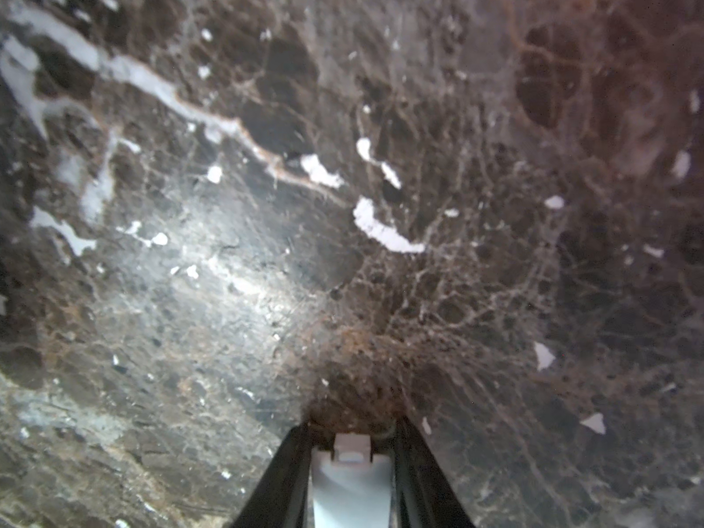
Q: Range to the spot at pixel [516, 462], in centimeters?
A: 9.5 centimeters
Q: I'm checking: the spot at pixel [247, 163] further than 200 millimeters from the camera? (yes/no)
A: no
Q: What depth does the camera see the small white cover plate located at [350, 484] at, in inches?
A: 3.6 inches
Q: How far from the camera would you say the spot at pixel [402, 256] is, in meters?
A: 0.082 meters
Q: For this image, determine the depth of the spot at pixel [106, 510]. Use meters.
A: 0.112 meters
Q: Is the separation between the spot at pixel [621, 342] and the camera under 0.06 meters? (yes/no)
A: no
